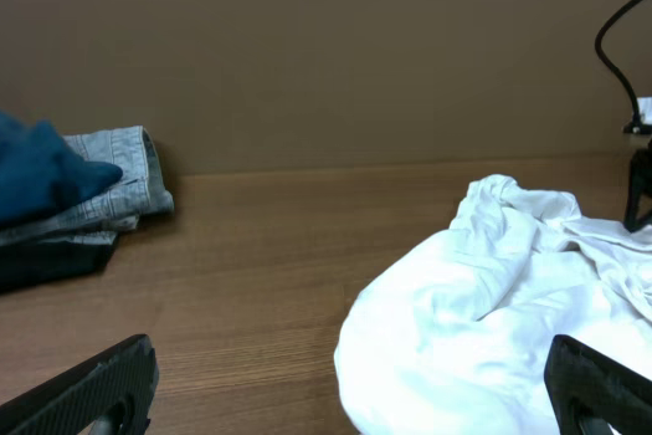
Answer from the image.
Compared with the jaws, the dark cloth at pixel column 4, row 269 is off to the left.
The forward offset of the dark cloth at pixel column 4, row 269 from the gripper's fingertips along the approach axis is 22.7cm.
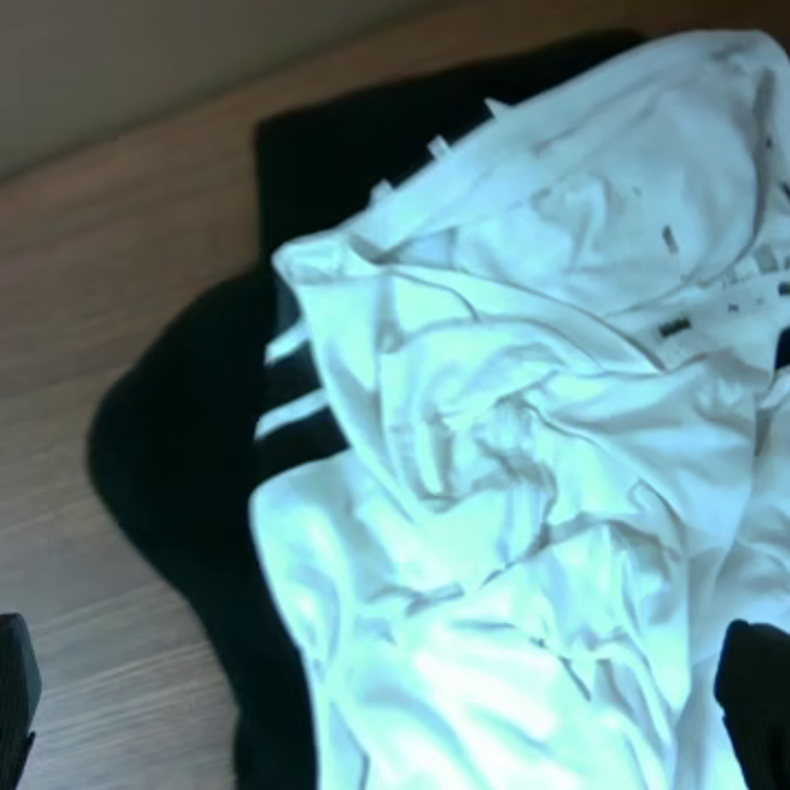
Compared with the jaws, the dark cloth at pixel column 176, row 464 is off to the left.
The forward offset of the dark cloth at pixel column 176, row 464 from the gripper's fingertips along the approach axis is 17.9cm.
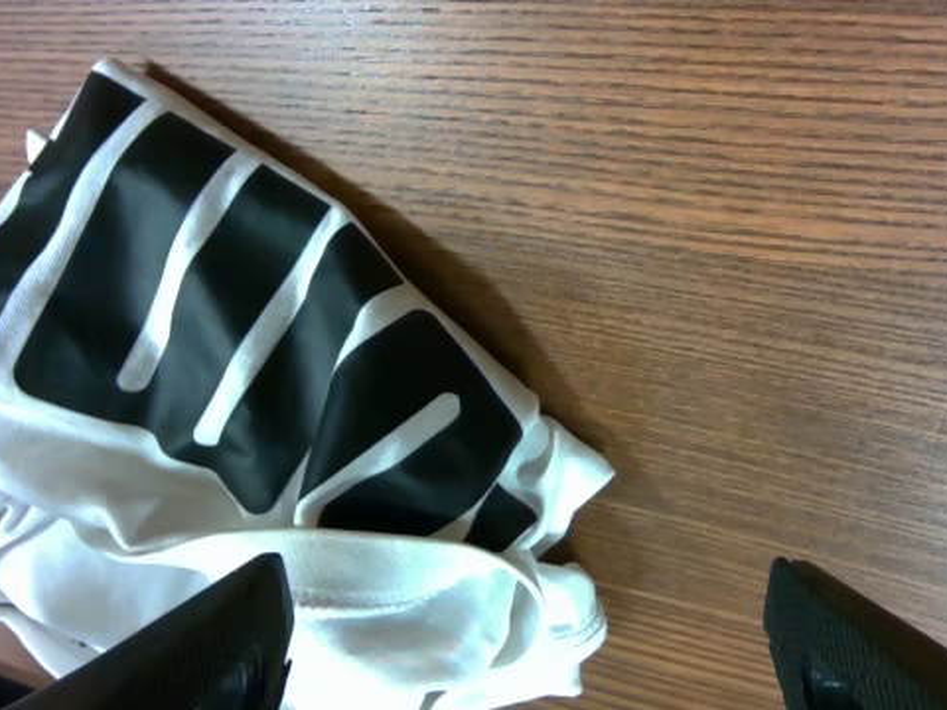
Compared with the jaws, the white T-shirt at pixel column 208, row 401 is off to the left.
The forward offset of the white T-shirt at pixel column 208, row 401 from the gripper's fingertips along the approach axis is 7.9cm.
